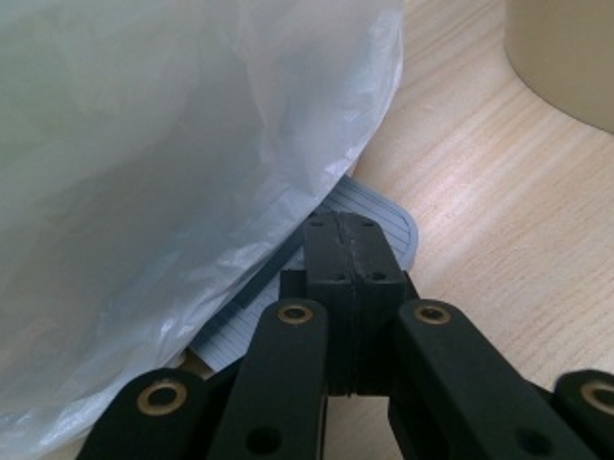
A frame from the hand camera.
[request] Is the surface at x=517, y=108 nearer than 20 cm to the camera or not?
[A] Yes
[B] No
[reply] A
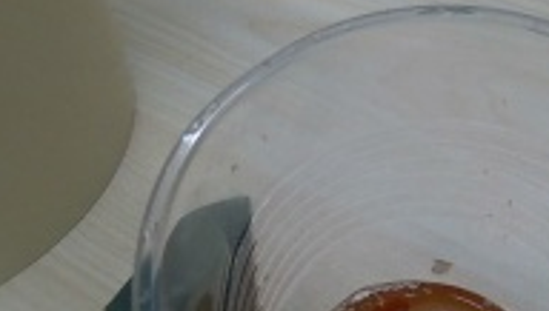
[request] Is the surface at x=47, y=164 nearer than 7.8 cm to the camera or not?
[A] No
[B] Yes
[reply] A
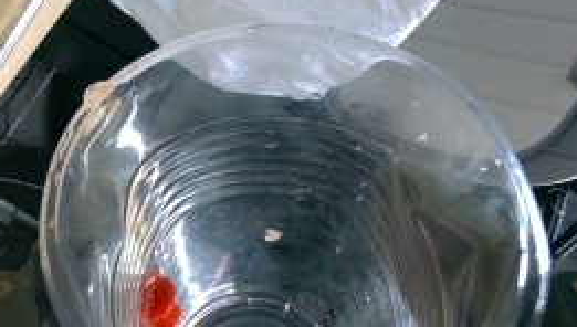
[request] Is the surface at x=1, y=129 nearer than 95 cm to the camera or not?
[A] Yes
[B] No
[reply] B
